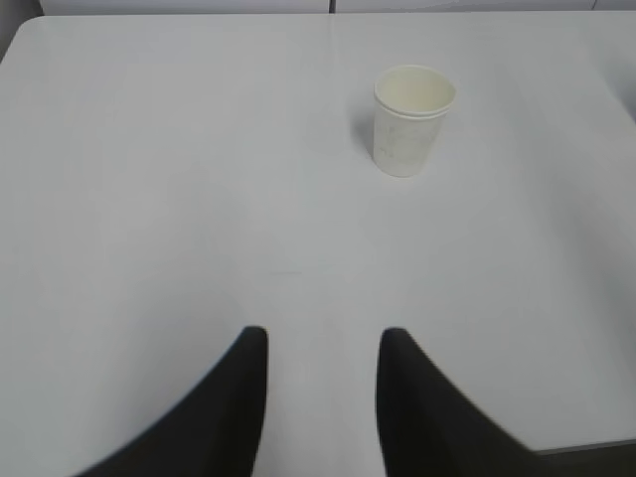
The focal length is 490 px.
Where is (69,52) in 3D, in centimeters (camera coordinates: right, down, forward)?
(-29.5, -20.1, 58.4)

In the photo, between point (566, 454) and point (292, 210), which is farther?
point (292, 210)

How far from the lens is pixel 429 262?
41.4cm

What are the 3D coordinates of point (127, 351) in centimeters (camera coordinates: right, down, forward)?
(-13.7, 9.3, 35.5)

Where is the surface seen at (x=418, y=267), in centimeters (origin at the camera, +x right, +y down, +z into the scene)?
(8.5, 3.8, 41.1)

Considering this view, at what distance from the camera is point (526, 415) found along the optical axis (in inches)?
13.31

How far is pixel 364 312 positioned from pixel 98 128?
1.087 feet

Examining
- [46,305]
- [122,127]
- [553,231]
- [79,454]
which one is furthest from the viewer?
[122,127]

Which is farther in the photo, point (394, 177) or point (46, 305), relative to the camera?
point (394, 177)

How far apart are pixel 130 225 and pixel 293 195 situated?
0.146m

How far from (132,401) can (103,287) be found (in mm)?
99

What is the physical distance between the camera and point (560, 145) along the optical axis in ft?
1.689

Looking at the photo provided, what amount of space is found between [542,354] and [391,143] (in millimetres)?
213

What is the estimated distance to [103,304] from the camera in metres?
0.378

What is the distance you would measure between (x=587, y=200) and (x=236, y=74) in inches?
15.64

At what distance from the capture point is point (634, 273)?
416 mm

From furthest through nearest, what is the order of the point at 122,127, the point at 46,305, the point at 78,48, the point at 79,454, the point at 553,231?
the point at 78,48 > the point at 122,127 > the point at 553,231 > the point at 46,305 > the point at 79,454

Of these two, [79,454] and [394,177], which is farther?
[394,177]

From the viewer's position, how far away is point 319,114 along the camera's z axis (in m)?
0.533

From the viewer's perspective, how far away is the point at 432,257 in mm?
418

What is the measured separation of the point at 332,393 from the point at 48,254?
257 mm

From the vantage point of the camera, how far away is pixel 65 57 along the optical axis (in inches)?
22.76

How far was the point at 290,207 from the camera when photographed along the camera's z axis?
0.448 meters
